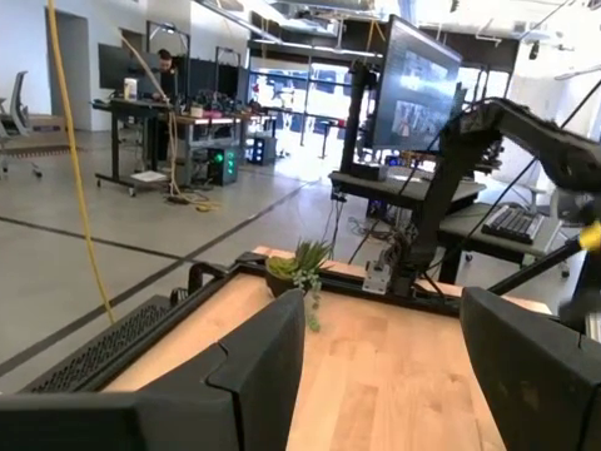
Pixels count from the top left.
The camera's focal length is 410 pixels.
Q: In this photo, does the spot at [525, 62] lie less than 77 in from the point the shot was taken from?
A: nope
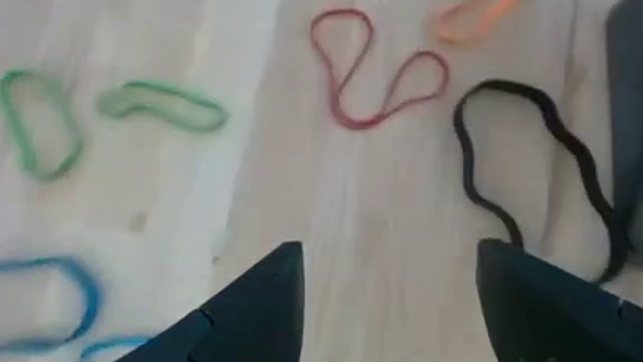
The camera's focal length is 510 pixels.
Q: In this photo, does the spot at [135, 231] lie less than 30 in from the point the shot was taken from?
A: yep
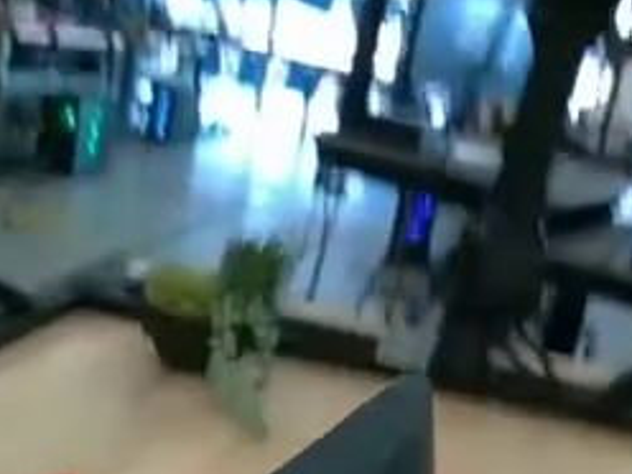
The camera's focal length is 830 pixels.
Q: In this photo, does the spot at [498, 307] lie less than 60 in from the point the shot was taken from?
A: yep
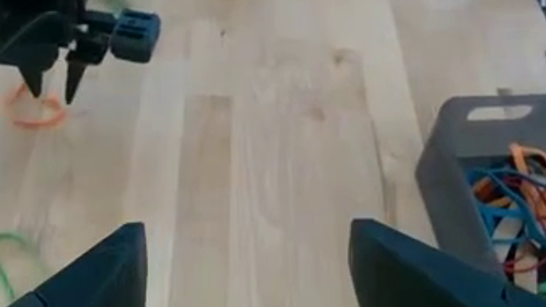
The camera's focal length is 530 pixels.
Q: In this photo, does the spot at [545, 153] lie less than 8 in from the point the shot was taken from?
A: nope
